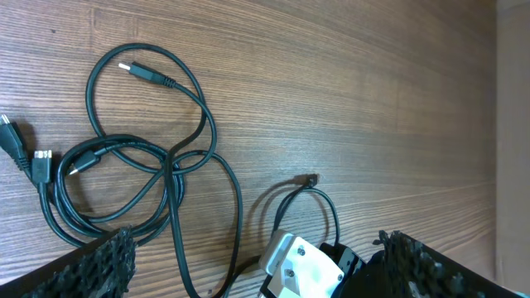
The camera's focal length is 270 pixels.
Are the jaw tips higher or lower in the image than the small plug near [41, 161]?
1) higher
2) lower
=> 2) lower
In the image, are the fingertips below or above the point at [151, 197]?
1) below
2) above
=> 1) below
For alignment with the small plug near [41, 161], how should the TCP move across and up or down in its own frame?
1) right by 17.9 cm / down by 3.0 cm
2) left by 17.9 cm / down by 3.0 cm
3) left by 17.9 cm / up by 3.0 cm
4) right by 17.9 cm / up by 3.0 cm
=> 2) left by 17.9 cm / down by 3.0 cm
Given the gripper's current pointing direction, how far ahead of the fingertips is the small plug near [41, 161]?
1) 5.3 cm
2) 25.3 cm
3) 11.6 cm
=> 3) 11.6 cm
